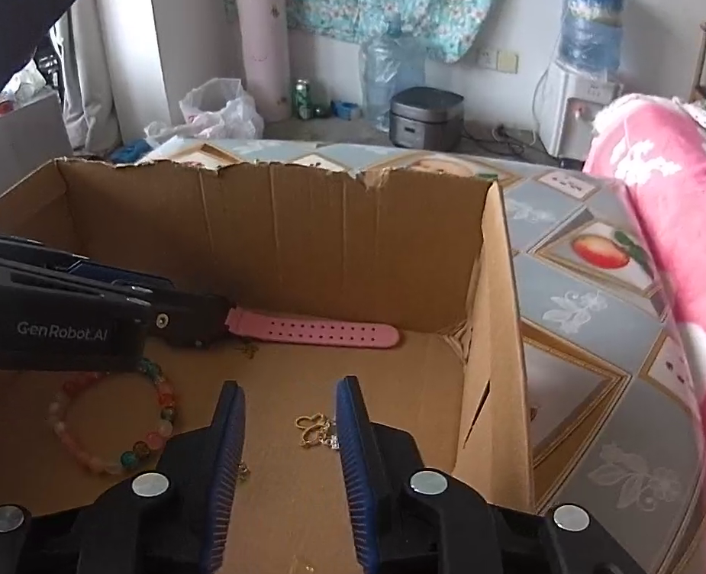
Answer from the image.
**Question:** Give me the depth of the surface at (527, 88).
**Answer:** About 177.5cm

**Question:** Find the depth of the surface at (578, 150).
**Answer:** About 167.9cm

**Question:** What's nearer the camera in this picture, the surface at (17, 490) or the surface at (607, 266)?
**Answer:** The surface at (17, 490)

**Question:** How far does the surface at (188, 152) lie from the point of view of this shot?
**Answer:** About 55.2cm

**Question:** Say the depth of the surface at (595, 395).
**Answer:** About 25.9cm

